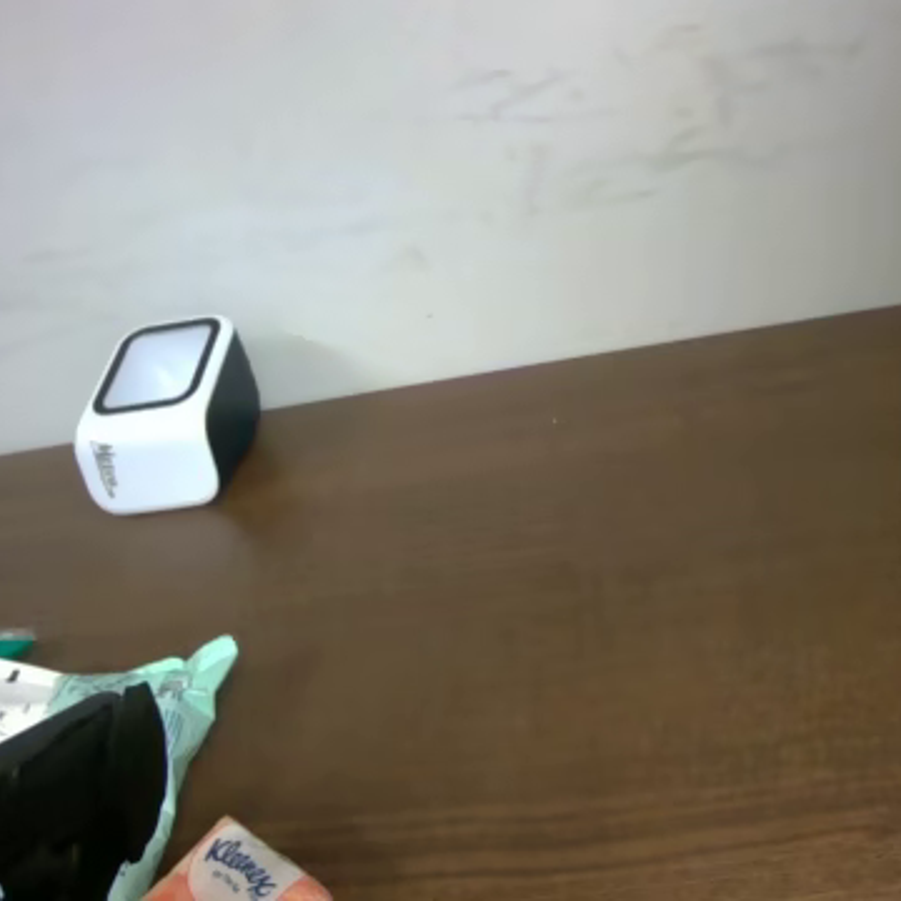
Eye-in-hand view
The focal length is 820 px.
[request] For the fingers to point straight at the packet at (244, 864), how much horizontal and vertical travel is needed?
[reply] 94 mm to the left; 150 mm down
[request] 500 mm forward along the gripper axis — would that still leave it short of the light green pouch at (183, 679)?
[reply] nope
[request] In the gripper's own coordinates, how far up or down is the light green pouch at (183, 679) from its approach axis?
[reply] 170 mm down
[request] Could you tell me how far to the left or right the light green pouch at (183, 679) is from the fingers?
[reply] 161 mm to the left
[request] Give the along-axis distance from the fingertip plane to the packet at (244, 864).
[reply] 101 mm
